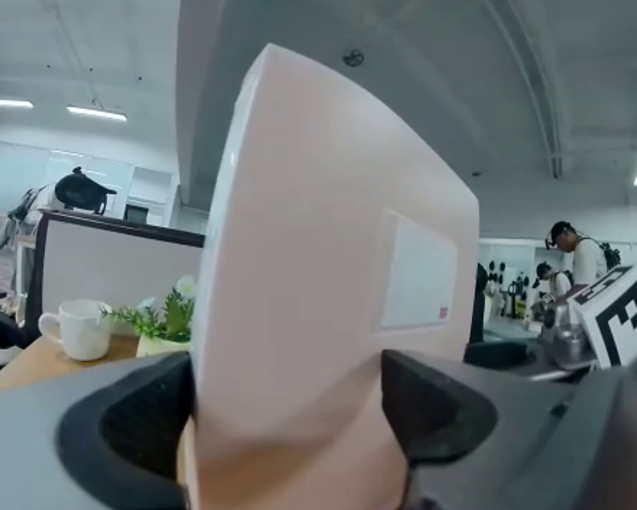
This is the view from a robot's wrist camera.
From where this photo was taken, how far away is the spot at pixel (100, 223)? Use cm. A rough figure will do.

approximately 33 cm

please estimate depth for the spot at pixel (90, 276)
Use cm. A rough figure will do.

approximately 32 cm

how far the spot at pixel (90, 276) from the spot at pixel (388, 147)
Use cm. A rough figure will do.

approximately 57 cm

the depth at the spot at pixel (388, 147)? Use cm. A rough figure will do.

approximately 10 cm

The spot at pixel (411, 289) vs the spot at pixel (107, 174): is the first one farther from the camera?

no

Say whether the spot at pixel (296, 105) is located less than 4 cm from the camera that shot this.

no

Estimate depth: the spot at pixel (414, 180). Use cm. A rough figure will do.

approximately 11 cm

